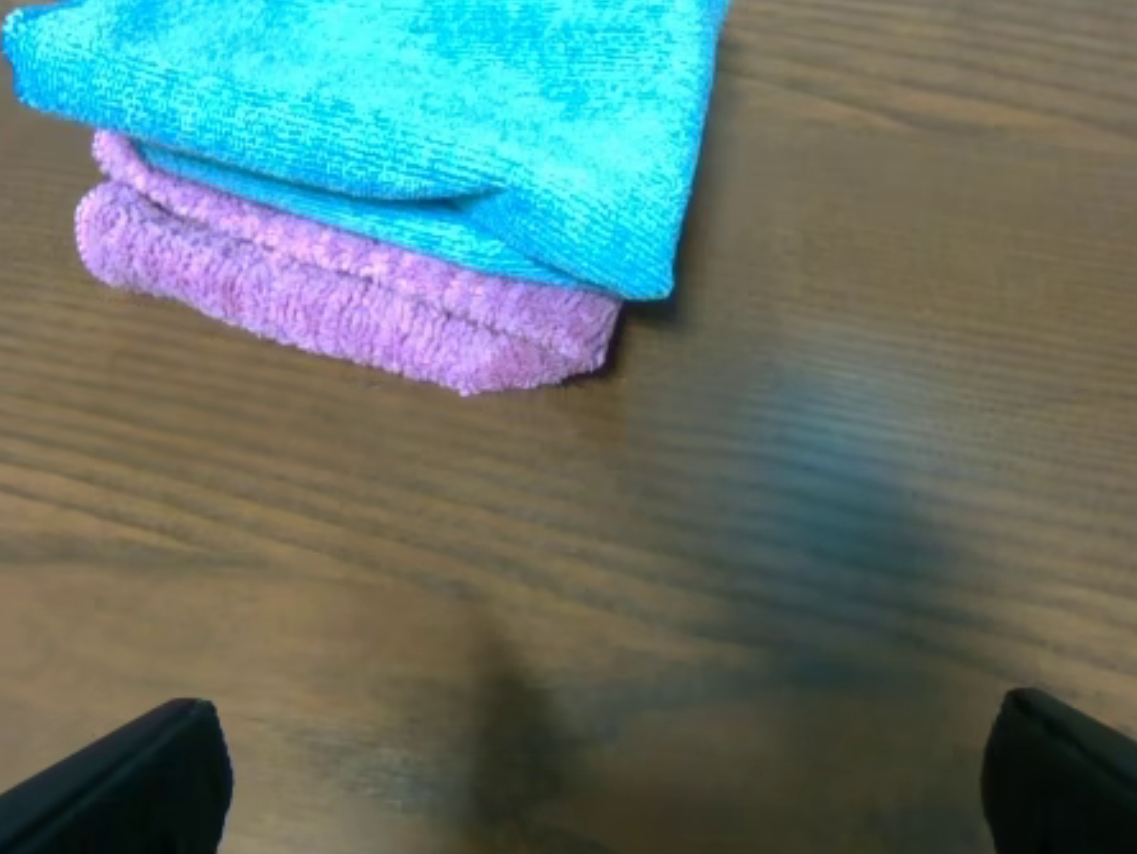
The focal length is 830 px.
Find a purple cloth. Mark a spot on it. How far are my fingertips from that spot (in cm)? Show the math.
Where the fingertips would meet: at (583, 735), depth ≈ 9.5 cm
Purple cloth: at (325, 290), depth ≈ 21.5 cm
Forward = object depth - fingertip depth = 21.5 - 9.5 = 12.0 cm
Right of the fingertips ≈ -6.8 cm
Down from the fingertips ≈ -7.3 cm
Distance = √(forward² + right² + down²) = √(12.0² + (-6.8)² + (-7.3)²) = 15.6 cm
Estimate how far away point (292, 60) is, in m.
0.20
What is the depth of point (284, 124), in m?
0.18
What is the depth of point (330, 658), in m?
0.19
